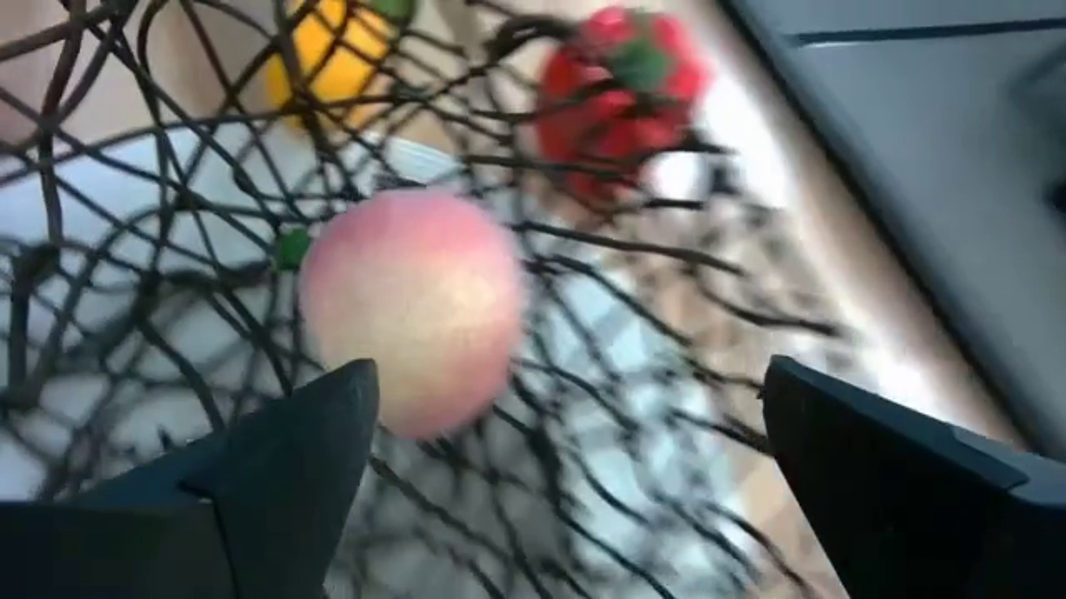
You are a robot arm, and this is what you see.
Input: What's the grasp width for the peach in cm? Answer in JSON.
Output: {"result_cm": 6.4}
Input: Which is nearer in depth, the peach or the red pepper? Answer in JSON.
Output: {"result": "peach"}
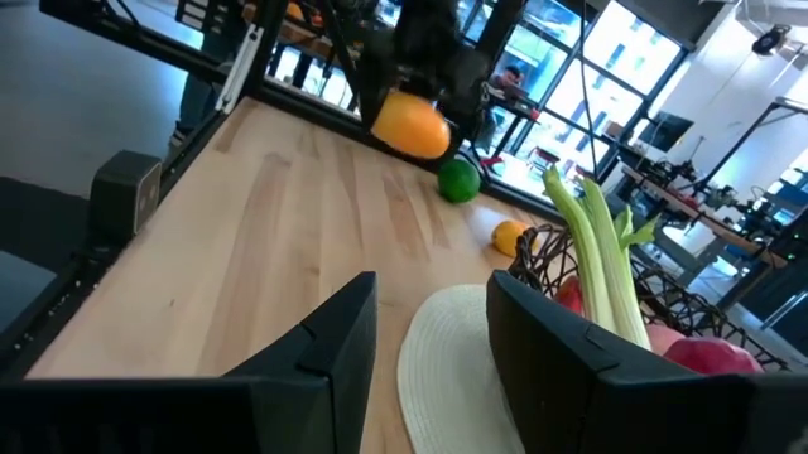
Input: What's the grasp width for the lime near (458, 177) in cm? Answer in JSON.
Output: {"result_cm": 6.7}
